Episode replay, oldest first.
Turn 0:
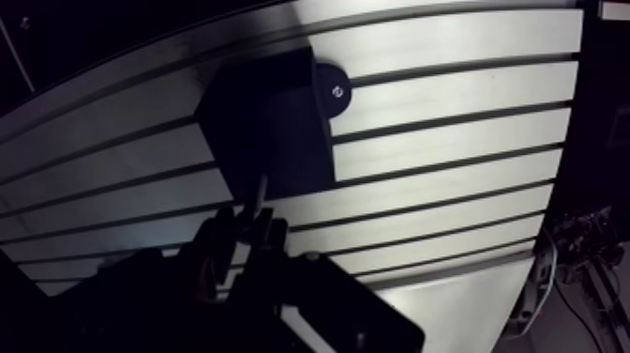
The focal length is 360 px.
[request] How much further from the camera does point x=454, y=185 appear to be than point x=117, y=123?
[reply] Around 0.054 m
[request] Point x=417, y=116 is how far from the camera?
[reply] Around 0.290 m
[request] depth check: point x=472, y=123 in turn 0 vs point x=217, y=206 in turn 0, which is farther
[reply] Point x=217, y=206 in turn 0
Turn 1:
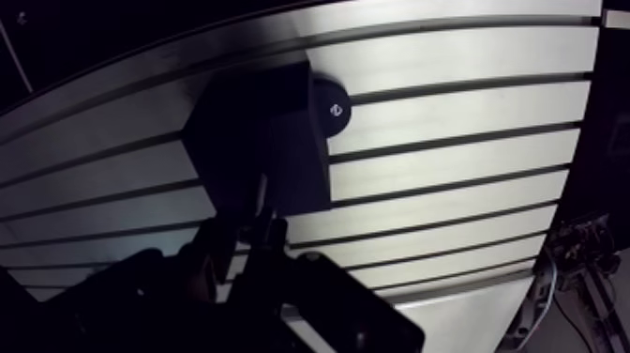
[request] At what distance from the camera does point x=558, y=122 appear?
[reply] Around 0.259 m
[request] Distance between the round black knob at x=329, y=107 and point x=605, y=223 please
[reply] Around 2.293 m
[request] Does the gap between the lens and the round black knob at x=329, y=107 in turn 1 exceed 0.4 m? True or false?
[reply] False
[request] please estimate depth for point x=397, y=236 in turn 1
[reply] Around 0.353 m
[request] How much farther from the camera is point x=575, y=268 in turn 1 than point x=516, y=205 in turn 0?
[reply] 1.266 m
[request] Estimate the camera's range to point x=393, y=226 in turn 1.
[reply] Around 0.342 m
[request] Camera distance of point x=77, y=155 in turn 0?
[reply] Around 0.313 m
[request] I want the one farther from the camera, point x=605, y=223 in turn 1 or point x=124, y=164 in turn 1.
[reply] Point x=605, y=223 in turn 1
